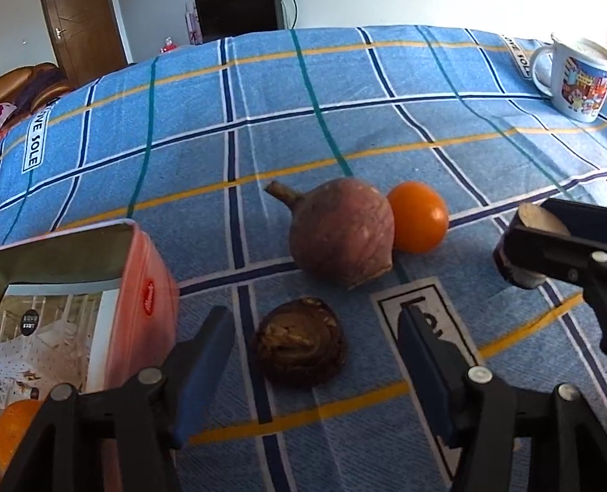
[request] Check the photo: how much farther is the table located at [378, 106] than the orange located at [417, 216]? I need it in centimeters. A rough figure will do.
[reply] 12 cm
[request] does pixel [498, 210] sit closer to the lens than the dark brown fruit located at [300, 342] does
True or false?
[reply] false
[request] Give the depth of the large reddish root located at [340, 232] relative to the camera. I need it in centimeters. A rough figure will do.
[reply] 13 cm
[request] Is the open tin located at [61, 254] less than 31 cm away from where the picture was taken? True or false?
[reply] true
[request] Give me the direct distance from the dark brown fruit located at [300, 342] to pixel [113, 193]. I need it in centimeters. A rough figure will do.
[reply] 20 cm
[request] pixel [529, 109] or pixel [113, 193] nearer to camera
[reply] pixel [113, 193]
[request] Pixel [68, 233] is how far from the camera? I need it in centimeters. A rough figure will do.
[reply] 13 cm
